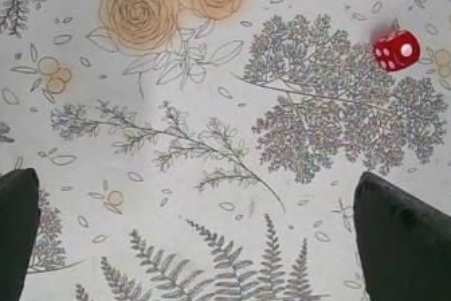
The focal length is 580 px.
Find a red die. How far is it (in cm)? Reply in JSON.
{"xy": [396, 47], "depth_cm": 30.7}
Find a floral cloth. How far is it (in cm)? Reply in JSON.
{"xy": [95, 20], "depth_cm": 27.8}
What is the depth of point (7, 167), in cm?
27.1
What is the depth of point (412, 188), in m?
0.336
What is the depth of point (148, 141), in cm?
28.9
